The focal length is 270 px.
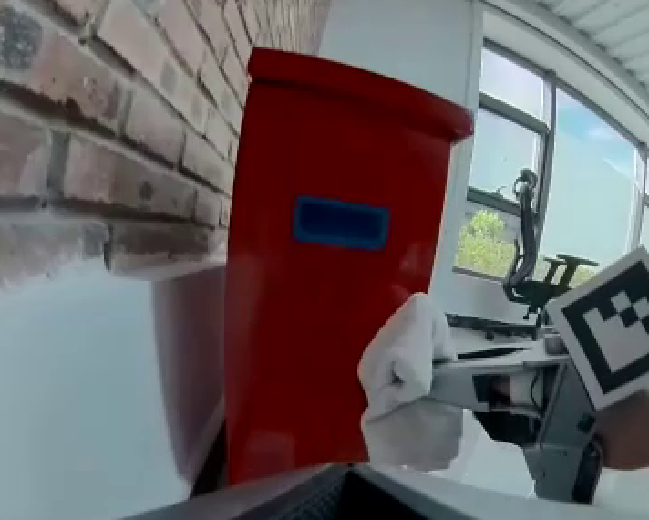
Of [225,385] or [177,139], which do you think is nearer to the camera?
[225,385]

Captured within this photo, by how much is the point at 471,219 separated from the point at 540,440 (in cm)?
229.8

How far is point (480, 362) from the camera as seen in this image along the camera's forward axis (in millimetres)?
160

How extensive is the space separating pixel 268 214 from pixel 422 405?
0.197 m

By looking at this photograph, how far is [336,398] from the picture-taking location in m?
0.239

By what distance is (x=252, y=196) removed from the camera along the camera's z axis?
0.738ft

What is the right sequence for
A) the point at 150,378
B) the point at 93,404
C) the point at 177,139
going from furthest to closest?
the point at 177,139
the point at 150,378
the point at 93,404

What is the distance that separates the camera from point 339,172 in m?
0.226

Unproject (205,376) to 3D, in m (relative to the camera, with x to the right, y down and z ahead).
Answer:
(-0.176, 0.161, 0.356)

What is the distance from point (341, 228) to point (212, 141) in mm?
319

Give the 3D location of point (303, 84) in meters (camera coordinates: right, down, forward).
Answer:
(-0.018, -0.144, 0.217)

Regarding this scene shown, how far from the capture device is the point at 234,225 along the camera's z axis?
227 mm

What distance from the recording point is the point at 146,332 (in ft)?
0.723

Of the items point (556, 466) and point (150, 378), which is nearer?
point (556, 466)

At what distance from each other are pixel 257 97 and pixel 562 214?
3.016 m

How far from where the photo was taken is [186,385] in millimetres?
293

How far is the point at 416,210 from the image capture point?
233 millimetres

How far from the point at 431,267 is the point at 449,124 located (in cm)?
12.6

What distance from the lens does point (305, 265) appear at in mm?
229

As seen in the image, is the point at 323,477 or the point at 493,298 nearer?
the point at 323,477

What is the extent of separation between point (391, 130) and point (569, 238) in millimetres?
3014

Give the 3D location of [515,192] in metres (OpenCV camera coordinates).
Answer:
(1.269, -0.517, 1.668)

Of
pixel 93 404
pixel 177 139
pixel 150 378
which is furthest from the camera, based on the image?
pixel 177 139
